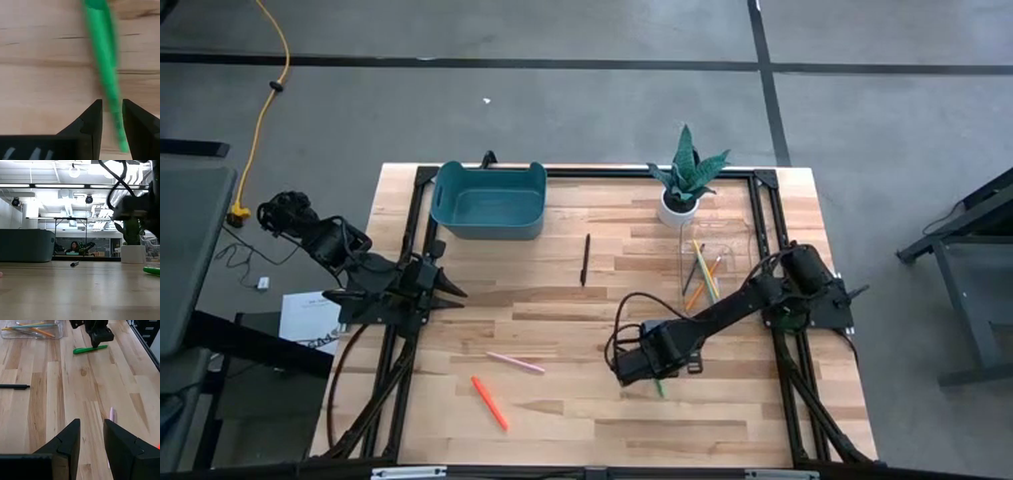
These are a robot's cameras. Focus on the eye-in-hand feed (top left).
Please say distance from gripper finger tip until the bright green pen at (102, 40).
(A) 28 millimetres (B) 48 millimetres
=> B
